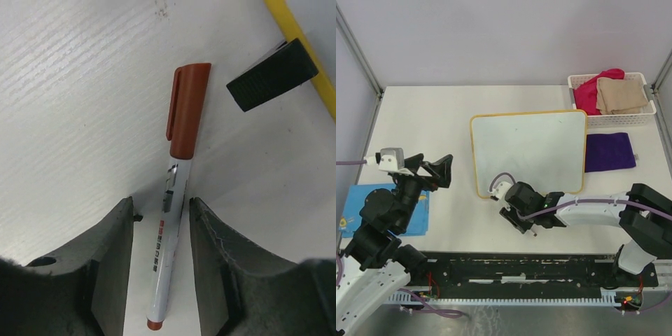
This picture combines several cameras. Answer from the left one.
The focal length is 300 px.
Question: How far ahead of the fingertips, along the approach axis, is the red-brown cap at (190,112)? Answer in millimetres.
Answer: 20 mm more.

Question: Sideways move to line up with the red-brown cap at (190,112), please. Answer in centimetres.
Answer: About 1.3 cm right, I think.

